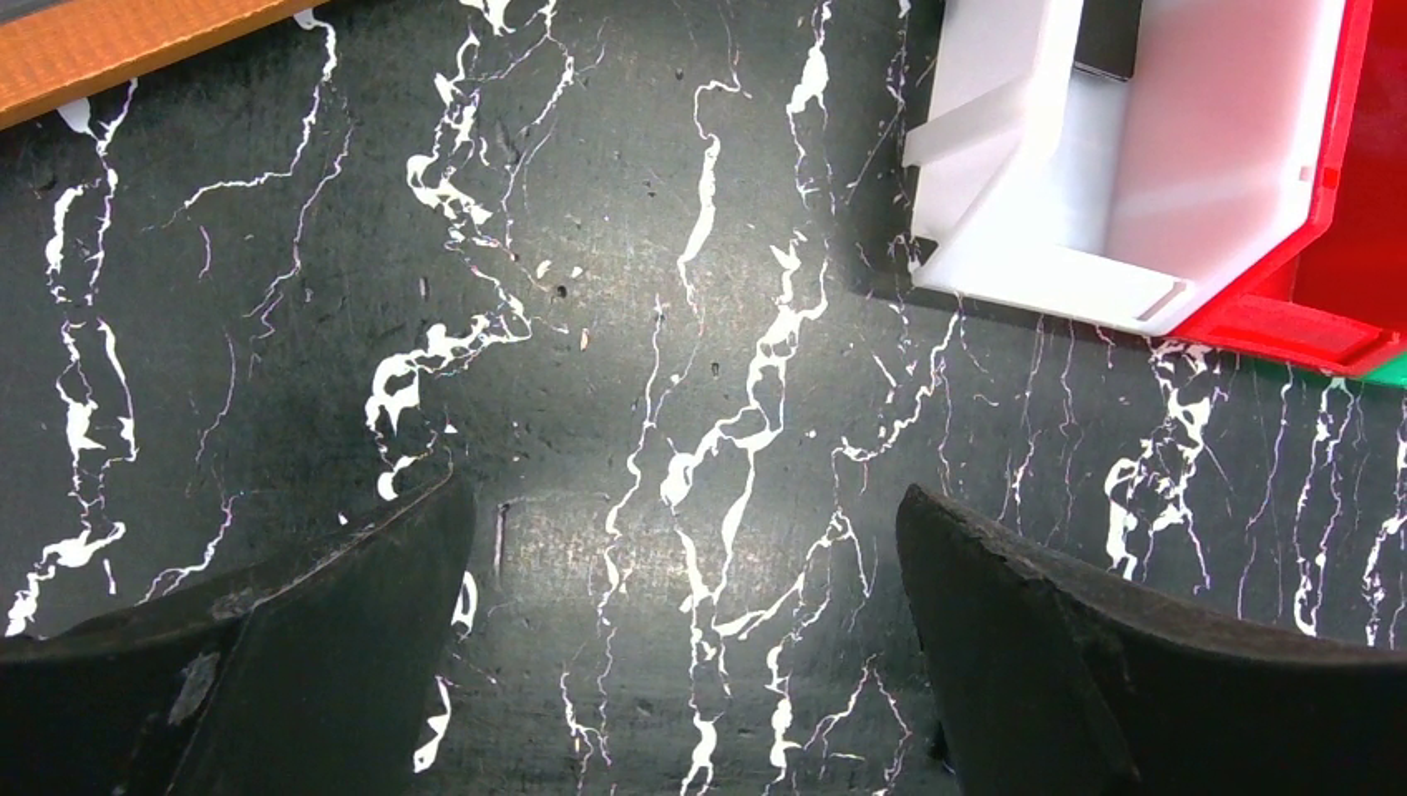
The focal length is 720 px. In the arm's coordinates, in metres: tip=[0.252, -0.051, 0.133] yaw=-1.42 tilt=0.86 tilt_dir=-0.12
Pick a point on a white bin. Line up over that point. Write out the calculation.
White bin: at (1110, 191)
Spot straight below the gripper: (586, 435)
Offset right in the picture ≈ 0.235 m
Offset up in the picture ≈ 0.104 m
Picture right, in the arm's axes = (cos(yaw), sin(yaw)) = (cos(-1.42), sin(-1.42)) = (0.150, -0.989)
Picture up, in the arm's axes = (-sin(yaw), cos(yaw)) = (0.989, 0.150)
Move = offset right · picture right + offset up · picture up = 0.235 · (0.150, -0.989) + 0.104 · (0.989, 0.150) = (0.138, -0.217) m
New position = tip + move = (0.252, -0.051) + (0.138, -0.217) = (0.390, -0.268) m
Length of the move = √(0.138² + (-0.217)²) = 0.257 m
Already lined up (within 0.02 m)? 0.257 ≥ 0.02, so no
